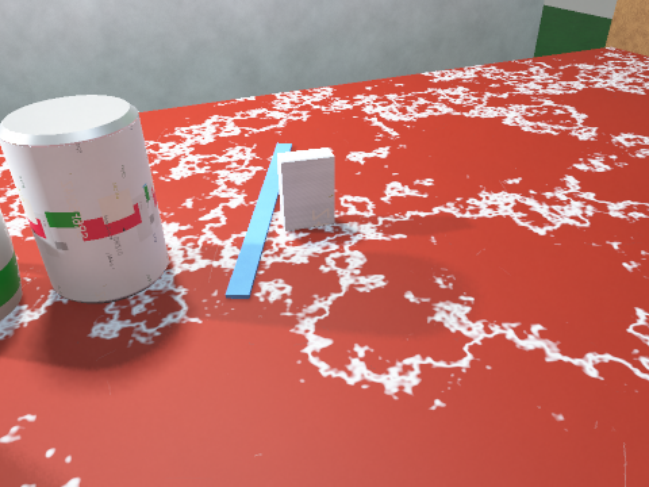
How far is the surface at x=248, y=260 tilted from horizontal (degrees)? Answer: 0
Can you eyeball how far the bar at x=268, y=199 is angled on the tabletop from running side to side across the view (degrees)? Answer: 87
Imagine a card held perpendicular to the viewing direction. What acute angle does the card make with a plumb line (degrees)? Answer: 33
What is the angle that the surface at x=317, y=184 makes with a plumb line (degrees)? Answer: 0
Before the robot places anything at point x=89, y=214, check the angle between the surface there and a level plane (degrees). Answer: 90
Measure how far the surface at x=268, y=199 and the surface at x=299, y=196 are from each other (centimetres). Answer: 6
